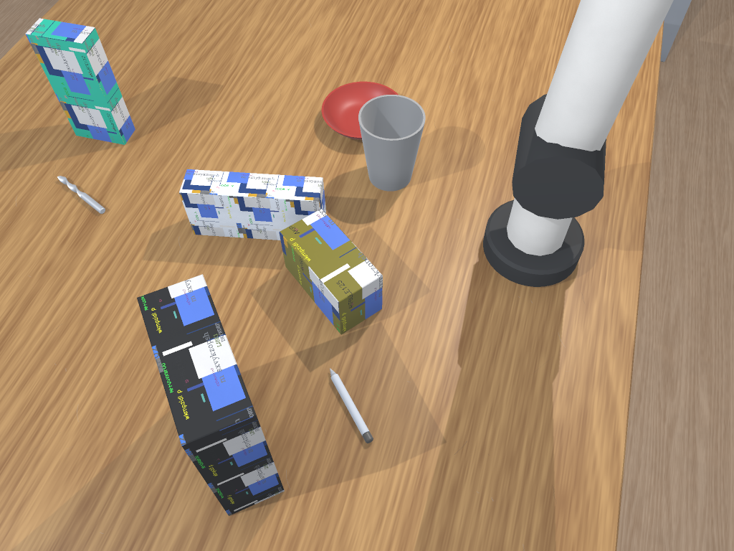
Range to the pen near (351, 407)? Tell me briefly. 28.8 inches or so.
Can you tell how far the cup near (391, 153) is from the camera? Answer in a sentence. It's roughly 33.5 inches from the lens.
Roughly how far is the pen near (351, 407) from the cup near (391, 153) in the actual scene? Answer in a sentence. They're about 13.1 inches apart.
Estimate how far from the lens the box near (248, 202) is. Tell me briefly. 32.2 inches from the camera.
